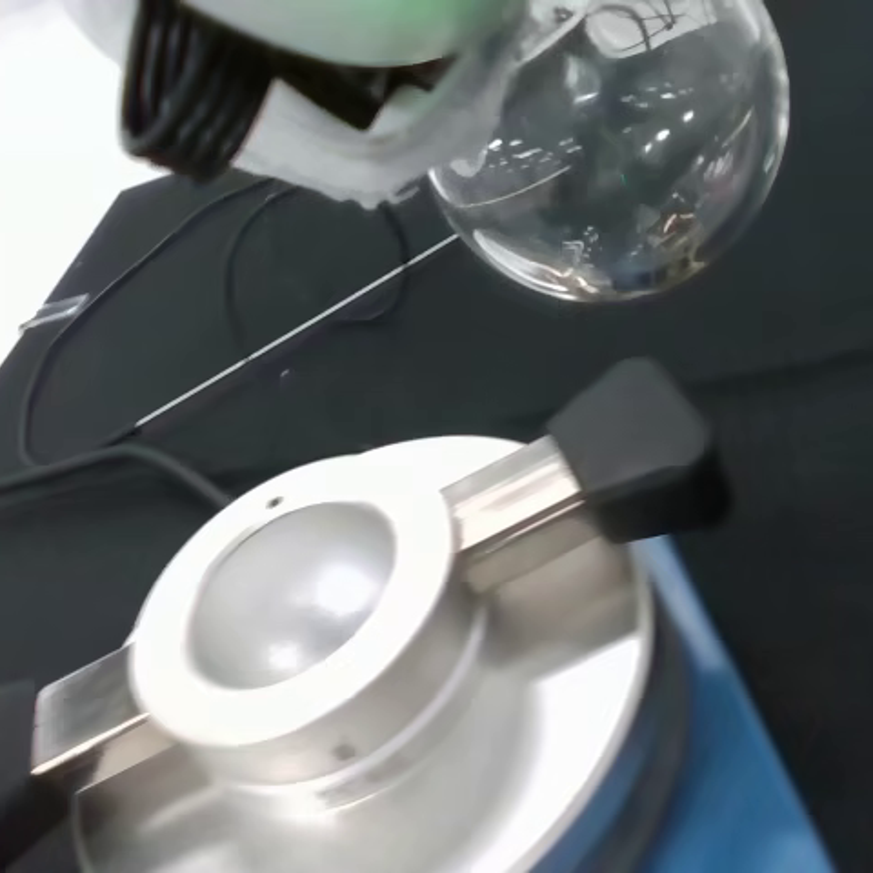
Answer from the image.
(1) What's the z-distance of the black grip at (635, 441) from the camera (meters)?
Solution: about 0.232 m
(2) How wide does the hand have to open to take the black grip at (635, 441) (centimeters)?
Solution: about 2.8 cm
